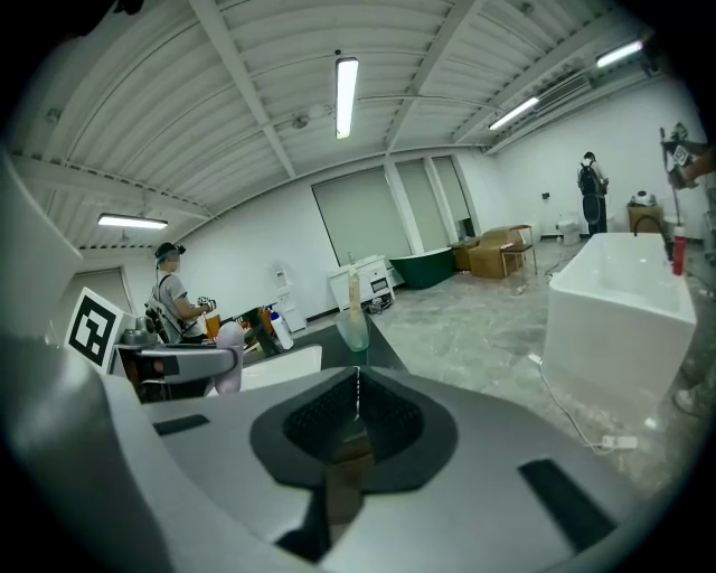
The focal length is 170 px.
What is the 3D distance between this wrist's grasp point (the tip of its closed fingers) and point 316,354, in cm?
46.1

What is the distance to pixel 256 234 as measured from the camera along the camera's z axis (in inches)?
113.91

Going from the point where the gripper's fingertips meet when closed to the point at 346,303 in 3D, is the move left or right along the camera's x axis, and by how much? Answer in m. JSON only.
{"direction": "left", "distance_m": 0.175}

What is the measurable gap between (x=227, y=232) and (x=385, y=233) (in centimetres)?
318.2

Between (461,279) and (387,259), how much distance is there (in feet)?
4.73

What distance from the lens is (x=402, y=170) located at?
3.12m

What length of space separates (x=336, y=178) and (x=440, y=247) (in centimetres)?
262.3

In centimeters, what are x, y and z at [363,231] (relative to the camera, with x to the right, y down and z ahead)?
(11.5, -106.1, 322.5)

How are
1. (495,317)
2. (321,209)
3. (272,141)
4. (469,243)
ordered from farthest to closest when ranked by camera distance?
(321,209) → (469,243) → (272,141) → (495,317)

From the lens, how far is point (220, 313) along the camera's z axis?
2.96 meters

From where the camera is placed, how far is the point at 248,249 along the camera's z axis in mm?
2903

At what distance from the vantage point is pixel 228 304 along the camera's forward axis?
2965 mm

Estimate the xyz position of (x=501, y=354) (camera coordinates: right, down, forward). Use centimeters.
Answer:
(105.0, 50.3, 95.4)

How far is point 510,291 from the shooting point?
1620mm

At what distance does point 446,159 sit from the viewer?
10.412ft

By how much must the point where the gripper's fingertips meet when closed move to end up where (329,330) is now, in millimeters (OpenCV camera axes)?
(-96, 118, 507)

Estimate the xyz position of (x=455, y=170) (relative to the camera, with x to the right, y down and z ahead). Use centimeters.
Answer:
(234.8, -272.4, 322.8)

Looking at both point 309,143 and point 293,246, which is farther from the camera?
point 293,246

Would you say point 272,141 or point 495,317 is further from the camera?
point 272,141

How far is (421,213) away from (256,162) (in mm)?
3186

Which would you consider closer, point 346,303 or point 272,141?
point 272,141

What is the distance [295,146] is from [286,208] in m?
1.15

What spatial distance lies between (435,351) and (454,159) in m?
4.27

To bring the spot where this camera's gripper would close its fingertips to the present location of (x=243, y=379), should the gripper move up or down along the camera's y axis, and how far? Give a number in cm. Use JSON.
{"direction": "down", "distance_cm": 30.1}

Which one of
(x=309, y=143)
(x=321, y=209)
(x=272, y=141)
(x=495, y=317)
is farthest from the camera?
(x=321, y=209)

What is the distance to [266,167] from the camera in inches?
89.59

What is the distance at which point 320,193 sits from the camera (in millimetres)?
3022
